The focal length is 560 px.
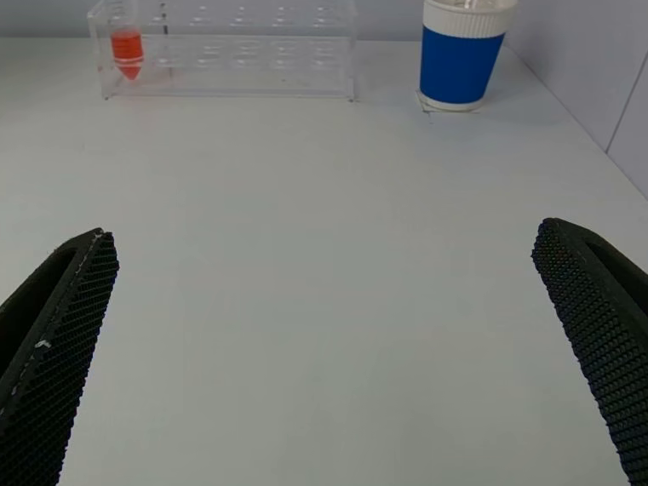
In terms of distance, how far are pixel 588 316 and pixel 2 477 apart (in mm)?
101

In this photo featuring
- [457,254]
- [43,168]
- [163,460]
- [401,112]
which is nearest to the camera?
[163,460]

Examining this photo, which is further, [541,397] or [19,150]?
[19,150]

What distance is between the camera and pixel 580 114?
0.509 meters

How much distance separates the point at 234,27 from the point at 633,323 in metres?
0.650

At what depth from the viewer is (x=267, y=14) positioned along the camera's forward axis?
657 mm

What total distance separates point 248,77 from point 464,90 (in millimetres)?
198

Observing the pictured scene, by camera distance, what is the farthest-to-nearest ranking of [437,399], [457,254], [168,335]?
[457,254] > [168,335] > [437,399]

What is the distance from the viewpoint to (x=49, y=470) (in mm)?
85

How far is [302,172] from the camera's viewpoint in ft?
1.374

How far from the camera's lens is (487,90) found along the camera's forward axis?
0.560m

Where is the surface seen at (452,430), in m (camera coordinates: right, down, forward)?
(0.057, 0.083, 0.248)

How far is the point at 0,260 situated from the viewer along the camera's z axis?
12.68 inches

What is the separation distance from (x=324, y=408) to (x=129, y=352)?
102mm

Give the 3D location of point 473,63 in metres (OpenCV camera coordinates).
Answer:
(0.125, -0.152, 0.485)

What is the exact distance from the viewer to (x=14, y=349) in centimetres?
9.0

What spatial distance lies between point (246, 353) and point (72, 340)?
0.599 ft

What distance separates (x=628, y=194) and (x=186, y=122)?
352mm

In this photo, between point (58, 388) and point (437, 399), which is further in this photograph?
point (437, 399)

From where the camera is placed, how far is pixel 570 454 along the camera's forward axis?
0.242 m

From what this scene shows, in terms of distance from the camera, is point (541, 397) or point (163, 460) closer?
point (163, 460)

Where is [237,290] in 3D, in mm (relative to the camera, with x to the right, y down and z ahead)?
(-49, 27, 312)

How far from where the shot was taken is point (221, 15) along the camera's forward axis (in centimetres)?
65.5
